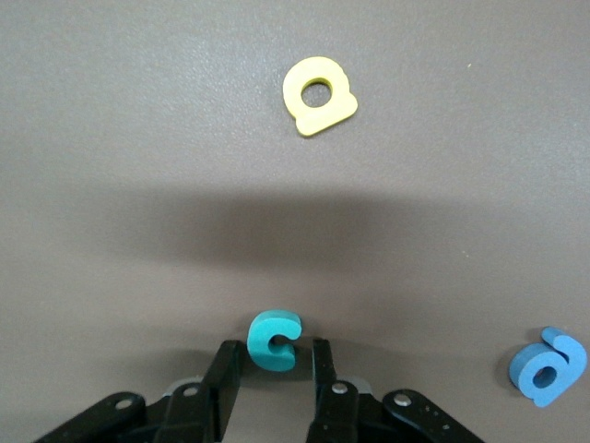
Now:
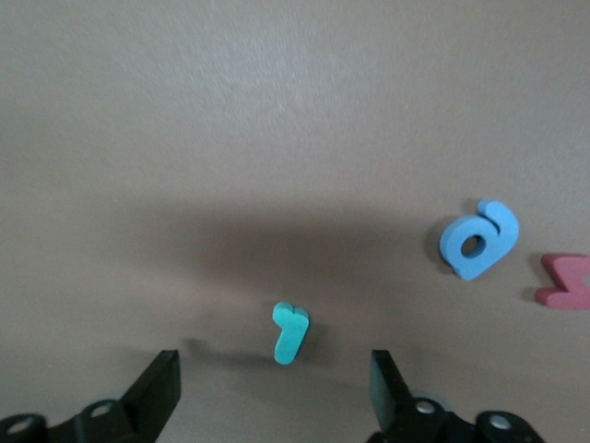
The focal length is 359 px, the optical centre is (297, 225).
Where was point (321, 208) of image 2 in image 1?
[393, 355]
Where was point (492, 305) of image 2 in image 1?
[565, 419]
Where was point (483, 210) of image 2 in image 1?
[550, 342]
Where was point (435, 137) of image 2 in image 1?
[496, 279]
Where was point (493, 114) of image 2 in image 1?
[550, 251]
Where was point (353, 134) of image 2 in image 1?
[419, 286]
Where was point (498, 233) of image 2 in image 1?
[567, 362]
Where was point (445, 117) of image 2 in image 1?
[505, 260]
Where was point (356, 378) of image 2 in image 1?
out of view
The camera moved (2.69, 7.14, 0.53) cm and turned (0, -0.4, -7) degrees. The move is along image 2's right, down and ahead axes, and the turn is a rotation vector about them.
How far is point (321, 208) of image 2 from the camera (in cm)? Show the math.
Match in image 1: (393, 355)
Lens distortion: small
With the camera's turn undone = (393, 355) rotated by (0, 0.4, 7) degrees = (379, 366)
Disparity in y = 366 - 208 = 158 px
Pixels from centre = 366 - 225 = 141 px
Depth = (focal length × move down - pixels from centre × move ahead) / disparity = (359 × 7.14 - 141 × 0.53) / 158 = (2563.26 - 74.73) / 158 = 2488.53 / 158 = 15.8 cm
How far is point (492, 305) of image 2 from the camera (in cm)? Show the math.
Match in image 1: (565, 419)
Lens distortion: small
With the camera's turn undone = (565, 419) rotated by (0, 0.4, 7) degrees = (543, 451)
Disparity in y = 451 - 305 = 146 px
Pixels from centre = 451 - 225 = 226 px
Depth = (focal length × move down - pixels from centre × move ahead) / disparity = (359 × 7.14 - 226 × 0.53) / 146 = (2563.26 - 119.78) / 146 = 2443.48 / 146 = 16.7 cm
